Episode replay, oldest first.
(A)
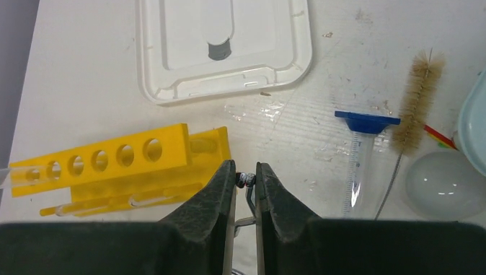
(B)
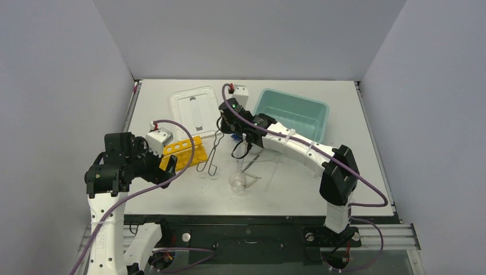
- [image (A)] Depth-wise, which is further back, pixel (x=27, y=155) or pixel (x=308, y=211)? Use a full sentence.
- Comparing pixel (x=27, y=155) with pixel (x=308, y=211), the object at greater depth is pixel (x=27, y=155).
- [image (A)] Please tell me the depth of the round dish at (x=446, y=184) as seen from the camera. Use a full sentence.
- The round dish at (x=446, y=184) is at a depth of 0.276 metres.
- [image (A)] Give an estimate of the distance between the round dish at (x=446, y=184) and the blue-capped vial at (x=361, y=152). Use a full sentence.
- The segment joining the round dish at (x=446, y=184) and the blue-capped vial at (x=361, y=152) has a length of 0.078 metres.
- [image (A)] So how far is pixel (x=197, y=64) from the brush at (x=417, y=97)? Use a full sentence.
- Taking depth into account, pixel (x=197, y=64) and the brush at (x=417, y=97) are 0.244 metres apart.
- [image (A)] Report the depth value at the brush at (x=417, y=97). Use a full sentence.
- Looking through the camera, the brush at (x=417, y=97) is about 0.290 metres away.
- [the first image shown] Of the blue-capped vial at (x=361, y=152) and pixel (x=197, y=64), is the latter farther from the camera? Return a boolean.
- true
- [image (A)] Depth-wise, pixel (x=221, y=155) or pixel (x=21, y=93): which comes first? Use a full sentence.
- Looking at pixel (x=221, y=155) and pixel (x=21, y=93), the camera sits closer to pixel (x=221, y=155).
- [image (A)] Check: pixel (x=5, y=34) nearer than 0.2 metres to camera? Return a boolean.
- false
